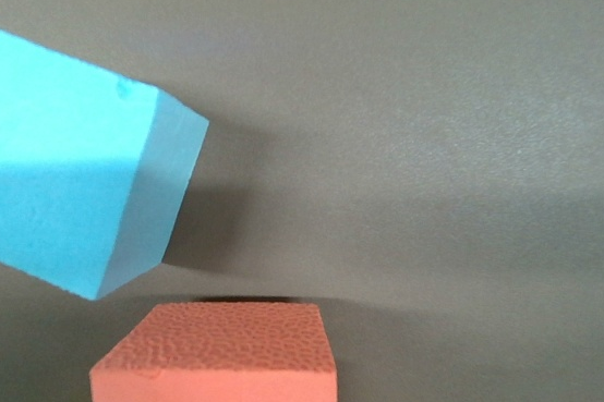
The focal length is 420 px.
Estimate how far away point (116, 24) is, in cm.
16.3
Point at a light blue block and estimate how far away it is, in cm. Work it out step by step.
Pixel: (59, 161)
Edges: (10, 266), (85, 63)
Span in the image = √((85 − 10)² + (266 − 63)²) = 216 px
Physical span ≈ 5.8 cm
Distance = focal length × physical span / span in the image = 420 × 5.8 / 216 = 11.3 cm
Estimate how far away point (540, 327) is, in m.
0.17
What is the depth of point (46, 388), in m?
0.19
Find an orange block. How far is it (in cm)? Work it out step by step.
Pixel: (233, 379)
Edges: (90, 376), (336, 384)
Span in the image = √((336 − 90)² + (384 − 376)²) = 246 px
Physical span ≈ 5.8 cm
Distance = focal length × physical span / span in the image = 420 × 5.8 / 246 = 9.9 cm
